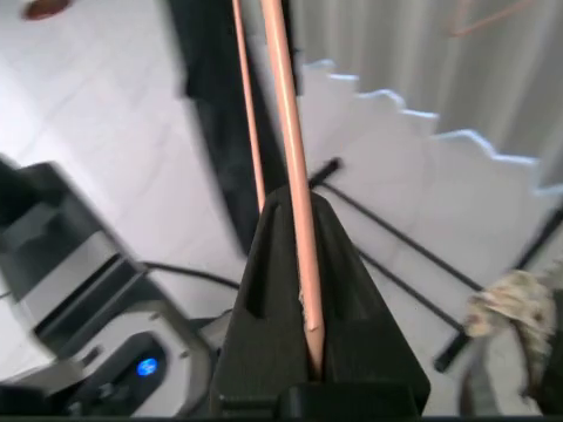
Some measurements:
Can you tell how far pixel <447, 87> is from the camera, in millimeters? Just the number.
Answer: 1423
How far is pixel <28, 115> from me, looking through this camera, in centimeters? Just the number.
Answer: 203
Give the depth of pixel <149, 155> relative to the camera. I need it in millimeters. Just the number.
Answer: 1700
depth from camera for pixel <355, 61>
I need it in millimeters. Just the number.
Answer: 1688
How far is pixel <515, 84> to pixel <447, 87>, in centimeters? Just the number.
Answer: 23
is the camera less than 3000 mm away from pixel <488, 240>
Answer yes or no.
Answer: yes
